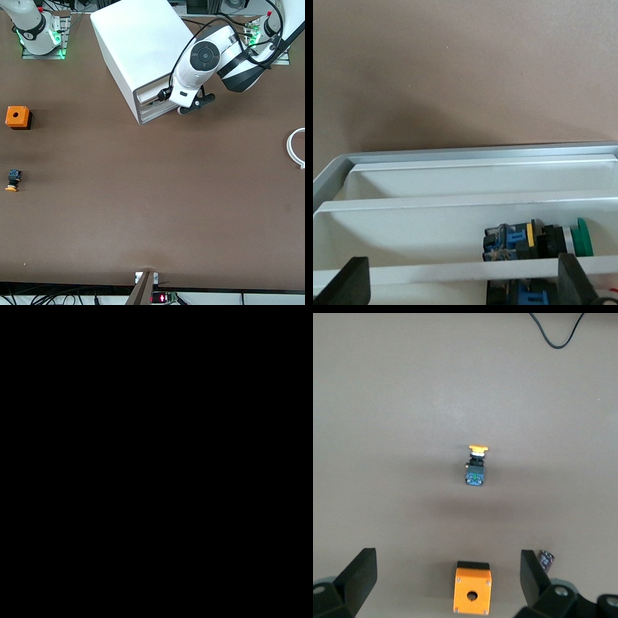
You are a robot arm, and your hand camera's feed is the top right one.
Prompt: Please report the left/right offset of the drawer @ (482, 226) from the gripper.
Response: 0.8 cm to the right

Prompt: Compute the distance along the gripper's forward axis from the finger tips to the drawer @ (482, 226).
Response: 7.9 cm

